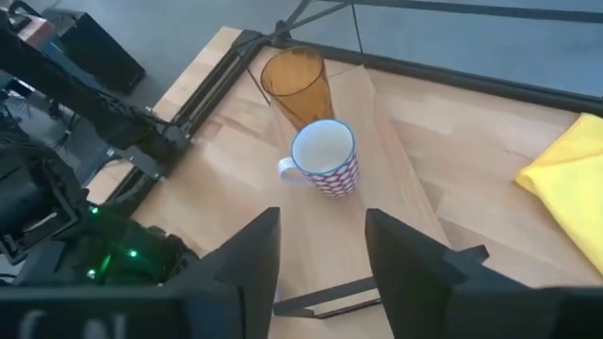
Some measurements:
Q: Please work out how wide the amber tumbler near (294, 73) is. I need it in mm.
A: Maybe 75 mm.
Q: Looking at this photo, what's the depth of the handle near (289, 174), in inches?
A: The camera is 16.6 in from the handle near (289, 174).
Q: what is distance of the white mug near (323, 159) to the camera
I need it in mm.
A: It's 405 mm away.
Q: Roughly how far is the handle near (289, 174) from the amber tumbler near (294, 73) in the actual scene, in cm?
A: roughly 14.6 cm
